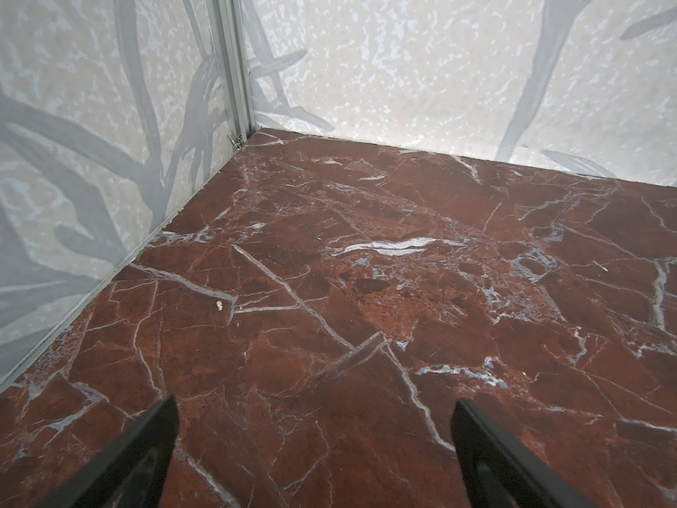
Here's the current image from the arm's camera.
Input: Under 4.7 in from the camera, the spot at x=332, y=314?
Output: No
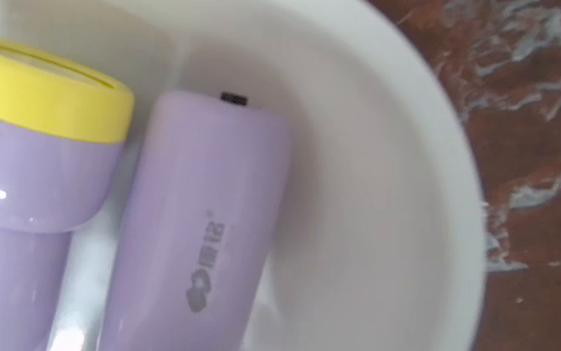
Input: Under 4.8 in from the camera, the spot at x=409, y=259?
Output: Yes
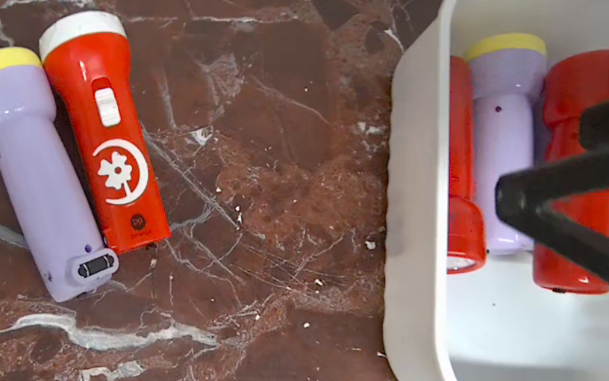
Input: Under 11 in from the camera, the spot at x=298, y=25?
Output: No
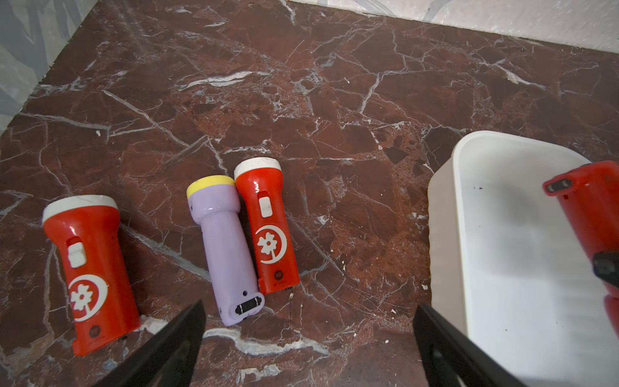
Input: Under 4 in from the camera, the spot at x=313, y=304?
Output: No
